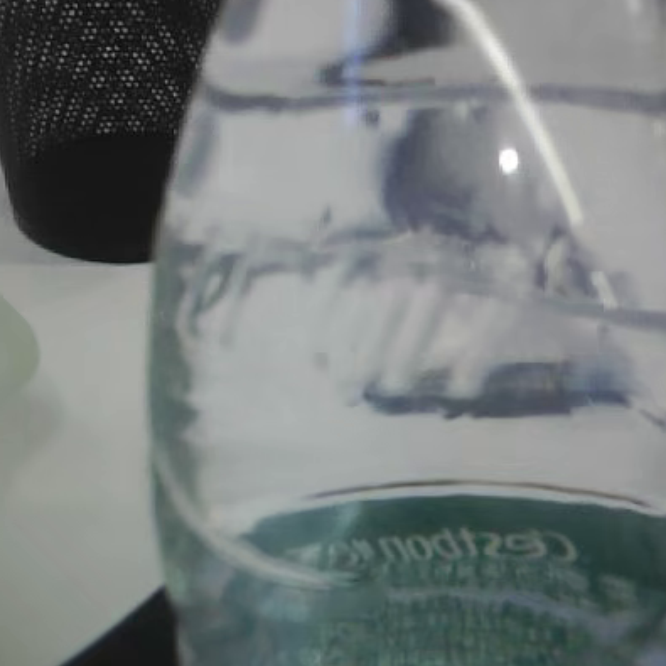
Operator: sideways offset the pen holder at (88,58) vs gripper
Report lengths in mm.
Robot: 97 mm left
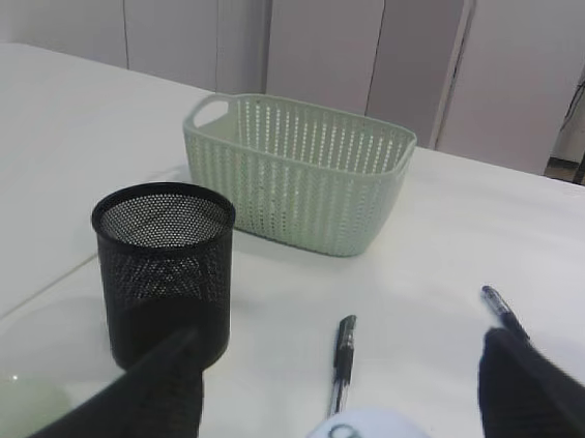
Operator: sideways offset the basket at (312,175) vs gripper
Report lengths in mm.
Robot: 21 mm left
